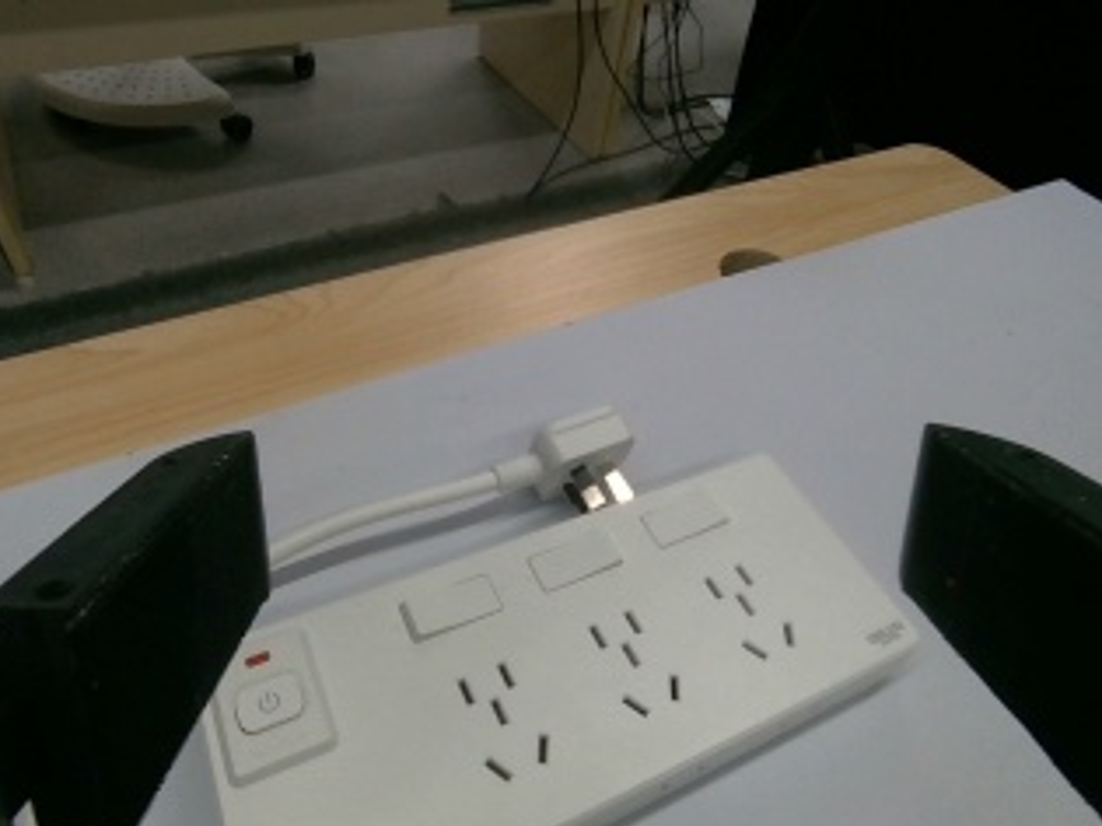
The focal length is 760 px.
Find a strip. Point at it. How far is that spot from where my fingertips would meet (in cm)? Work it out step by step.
Where the fingertips would meet: pixel (569, 470), depth ≈ 11.4 cm
Strip: pixel (739, 607), depth ≈ 24.5 cm
Forward = object depth − fingertip depth = 24.5 − 11.4 = 13.1 cm
Right of the fingertips ≈ 6.6 cm
Down from the fingertips ≈ 5.3 cm
Straight-line distance = √(forward² + right² + down²) = √(13.1² + 6.6² + 5.3²) = 15.6 cm
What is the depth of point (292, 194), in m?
1.551
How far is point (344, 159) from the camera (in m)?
1.654
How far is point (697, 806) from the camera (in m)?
0.227
